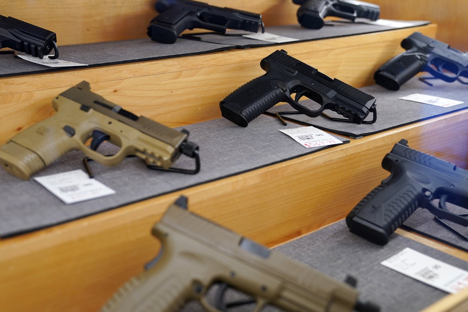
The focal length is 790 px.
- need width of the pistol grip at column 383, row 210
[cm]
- About 5.4 cm
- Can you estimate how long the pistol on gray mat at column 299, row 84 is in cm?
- About 21.0 cm
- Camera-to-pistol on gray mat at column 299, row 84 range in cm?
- About 110.2 cm
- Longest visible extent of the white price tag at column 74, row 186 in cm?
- About 9.1 cm
